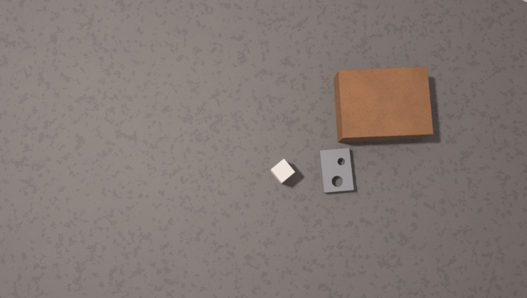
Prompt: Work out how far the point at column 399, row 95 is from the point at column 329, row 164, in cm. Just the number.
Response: 15.9

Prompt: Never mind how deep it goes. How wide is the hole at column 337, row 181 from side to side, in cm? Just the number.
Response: 1.9

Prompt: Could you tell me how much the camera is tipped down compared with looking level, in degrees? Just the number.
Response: 83

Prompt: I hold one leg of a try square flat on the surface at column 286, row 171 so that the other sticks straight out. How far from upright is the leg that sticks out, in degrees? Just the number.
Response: 0

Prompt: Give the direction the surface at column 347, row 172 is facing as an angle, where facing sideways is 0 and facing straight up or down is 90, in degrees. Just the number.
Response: 90

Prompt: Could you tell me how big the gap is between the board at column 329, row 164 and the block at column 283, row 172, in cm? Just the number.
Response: 4.7

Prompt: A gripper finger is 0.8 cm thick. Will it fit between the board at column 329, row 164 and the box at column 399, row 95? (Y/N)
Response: Y

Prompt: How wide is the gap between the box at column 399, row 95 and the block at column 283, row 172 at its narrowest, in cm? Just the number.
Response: 9.4

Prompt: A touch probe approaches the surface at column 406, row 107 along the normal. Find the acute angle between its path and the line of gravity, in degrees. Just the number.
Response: 0

